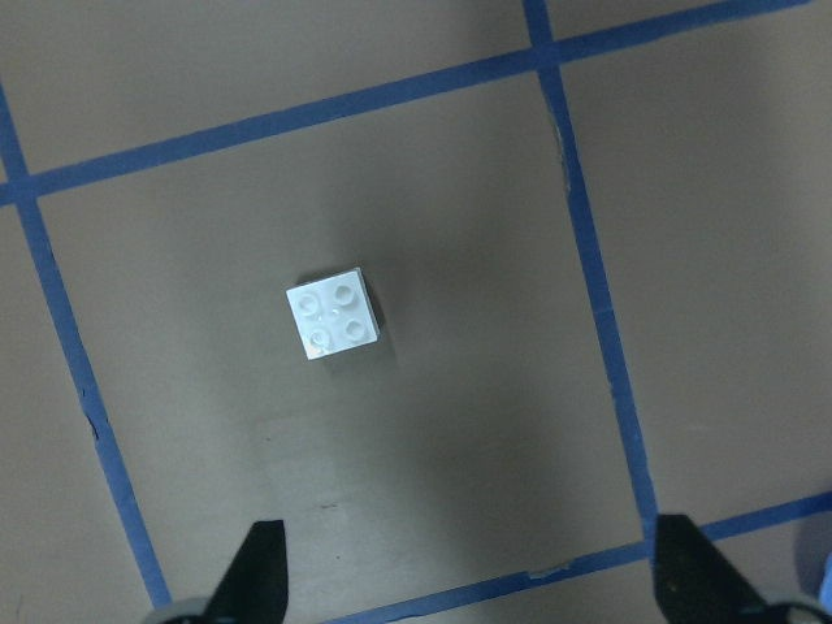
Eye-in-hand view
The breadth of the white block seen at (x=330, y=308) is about 1.3 in.
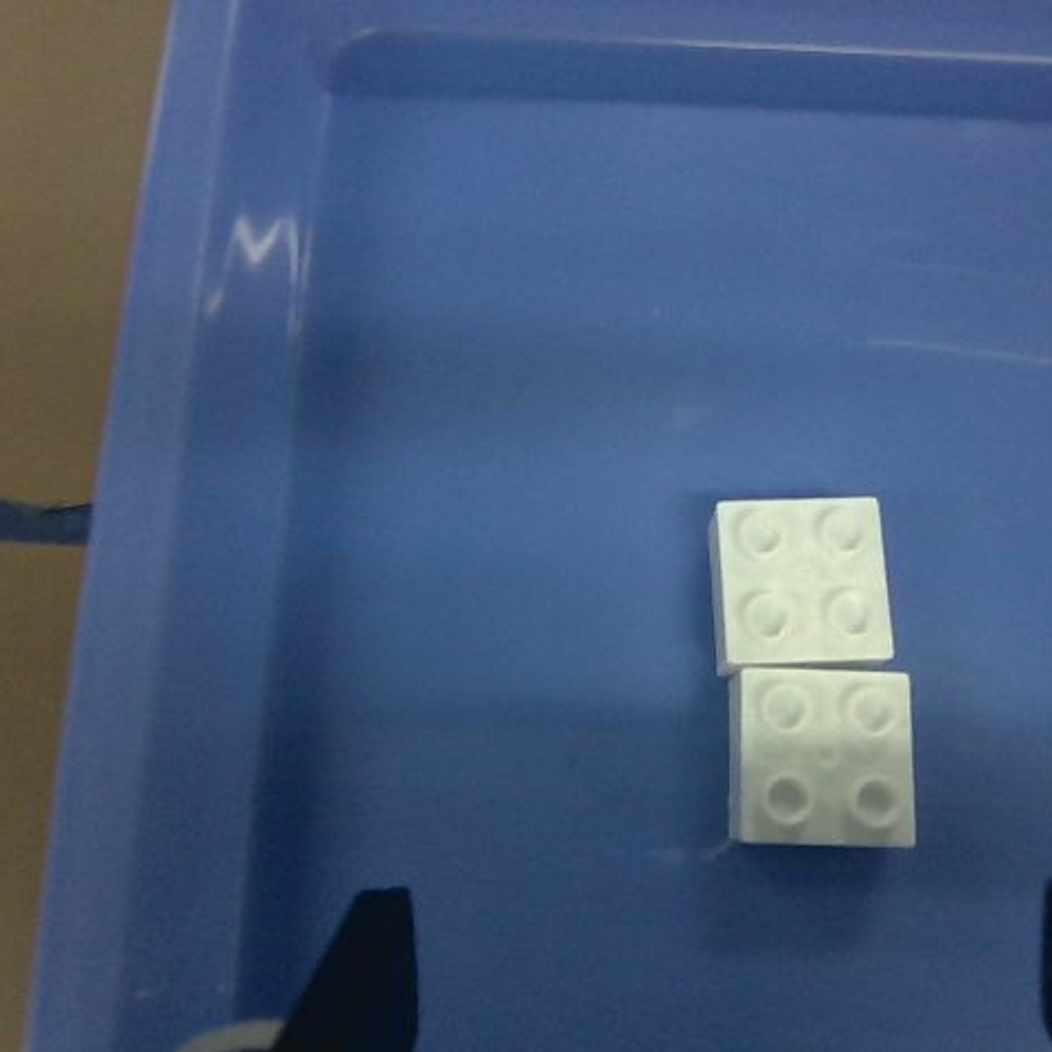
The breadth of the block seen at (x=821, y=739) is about 1.5 in.
